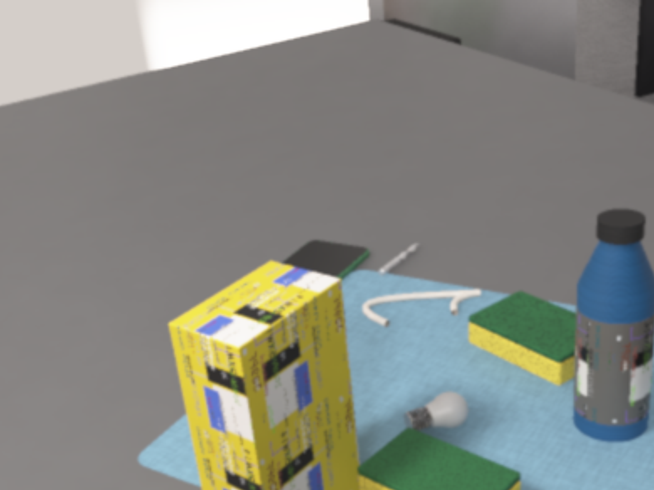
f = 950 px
Of the two, the sponge at (529,334) and the bottle at (616,333), the one nearest the camera is the bottle.
Of the two, point (327,425) and point (20,314), the one nearest the camera is point (327,425).
Out of the bulb at (438,413) and point (264,57), closest to the camera is the bulb at (438,413).
In this photo, of point (287,359) and point (421,427), the one closer to the camera is point (287,359).
In this image, the depth of point (594,348) is roughly 69 cm.
The distance from the camera to point (633,364) is 68 cm.
